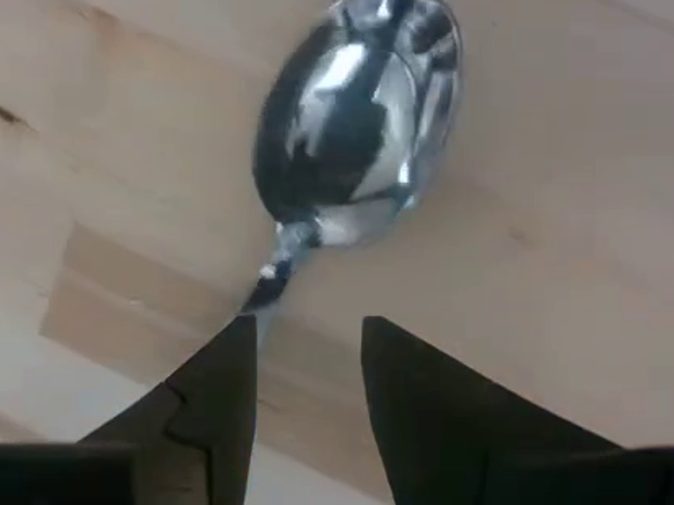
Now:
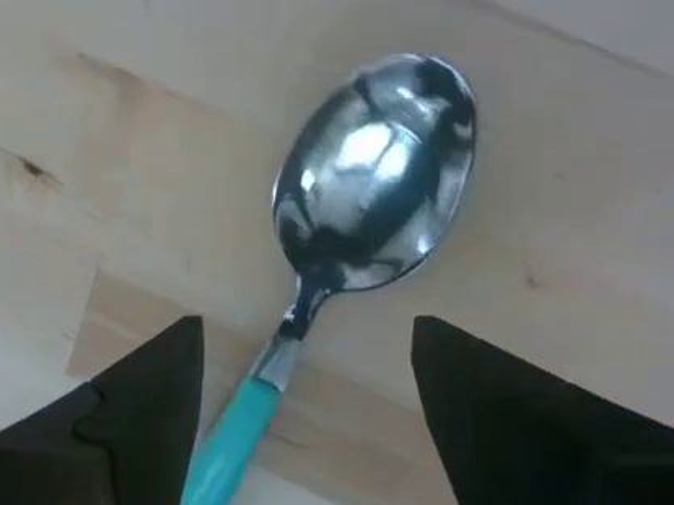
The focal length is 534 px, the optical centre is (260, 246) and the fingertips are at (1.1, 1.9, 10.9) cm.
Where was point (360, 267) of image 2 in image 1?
[340, 221]
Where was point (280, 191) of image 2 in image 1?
[260, 138]
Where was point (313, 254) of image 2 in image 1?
[292, 207]
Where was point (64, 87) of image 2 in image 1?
[39, 28]
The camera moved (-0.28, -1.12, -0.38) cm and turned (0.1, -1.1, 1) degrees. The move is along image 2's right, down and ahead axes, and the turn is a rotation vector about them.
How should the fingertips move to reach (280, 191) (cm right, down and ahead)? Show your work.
In image 1: (260, 138)
Lens distortion: small
Corrected for the turn = (260, 138) rotated by (-0.1, 1.1, -1) degrees = (268, 139)
Parallax in y = 139 - 191 = -52 px
Pixels from centre = 139 - 246 = -107 px
Depth = (focal length * move down - pixels from centre * move ahead) / parallax = (534 * (-1.12) - (-107) * (-0.38)) / (-52) = (-598.08 - 40.66) / (-52) = -638.74 / (-52) = 12.3 cm
Right of the camera = (x - centre x) * depth / focal length = (280 - 260) * 12.3 / 534 = 0.5 cm
Down from the camera = (y - centre y) * depth / focal length = (191 - 246) * 12.3 / 534 = -1.3 cm
From the fingertips = (right, down, depth) - fingertips = (0.5, -1.3, 12.3) - (1.1, 1.9, 10.9) = (-0.6, -3.2, 1.4) cm
Would the fingertips close on that exact spot? no
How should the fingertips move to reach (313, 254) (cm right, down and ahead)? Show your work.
In image 1: (292, 207)
Lens distortion: small
Corrected for the turn = (292, 207) rotated by (-0.1, 1.1, -1) degrees = (302, 207)
Parallax in y = 207 - 254 = -47 px
Pixels from centre = 207 - 246 = -39 px
Depth = (focal length * move down - pixels from centre * move ahead) / parallax = (534 * (-1.12) - (-39) * (-0.38)) / (-47) = (-598.08 - 14.82) / (-47) = -612.9 / (-47) = 13.0 cm
Right of the camera = (x - centre x) * depth / focal length = (313 - 260) * 13.0 / 534 = 1.3 cm
Down from the camera = (y - centre y) * depth / focal length = (254 - 246) * 13.0 / 534 = 0.2 cm
From the fingertips = (right, down, depth) - fingertips = (1.3, 0.2, 13.0) - (1.1, 1.9, 10.9) = (0.2, -1.7, 2.1) cm
Would the fingertips close on that exact spot? no
